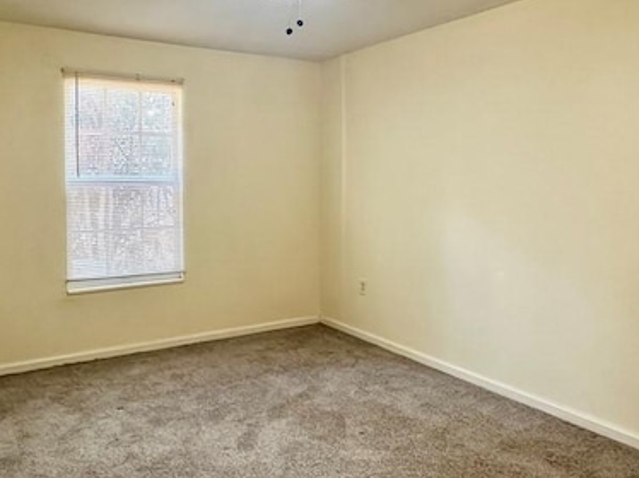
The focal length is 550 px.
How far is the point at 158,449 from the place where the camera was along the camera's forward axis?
2.80 m

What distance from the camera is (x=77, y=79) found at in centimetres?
382

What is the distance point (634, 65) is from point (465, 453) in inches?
83.0

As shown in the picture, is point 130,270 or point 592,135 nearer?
point 592,135

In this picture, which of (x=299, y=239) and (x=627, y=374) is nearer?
(x=627, y=374)

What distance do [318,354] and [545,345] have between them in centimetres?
166

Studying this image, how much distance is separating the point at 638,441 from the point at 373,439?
4.31ft

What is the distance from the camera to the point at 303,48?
14.4 ft

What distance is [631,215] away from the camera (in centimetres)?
285

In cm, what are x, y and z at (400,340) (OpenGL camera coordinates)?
(61, -76, -434)

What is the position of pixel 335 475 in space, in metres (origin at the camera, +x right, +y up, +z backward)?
(0.07, -1.06, -2.60)

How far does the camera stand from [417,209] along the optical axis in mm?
4091

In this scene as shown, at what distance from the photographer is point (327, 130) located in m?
4.92

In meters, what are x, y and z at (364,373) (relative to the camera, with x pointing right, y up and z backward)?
(0.30, -0.91, -3.91)

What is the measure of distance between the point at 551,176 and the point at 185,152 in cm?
268

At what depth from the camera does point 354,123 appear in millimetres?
4603

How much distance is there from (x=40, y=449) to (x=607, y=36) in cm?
358

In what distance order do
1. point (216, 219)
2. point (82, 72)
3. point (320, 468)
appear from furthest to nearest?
point (216, 219) → point (82, 72) → point (320, 468)

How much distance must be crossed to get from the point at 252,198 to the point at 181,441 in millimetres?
2286

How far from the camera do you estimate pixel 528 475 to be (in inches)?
104

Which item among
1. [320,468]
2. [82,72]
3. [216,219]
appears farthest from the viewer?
[216,219]

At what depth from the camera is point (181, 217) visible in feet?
14.3

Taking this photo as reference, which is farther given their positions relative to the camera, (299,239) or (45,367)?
(299,239)
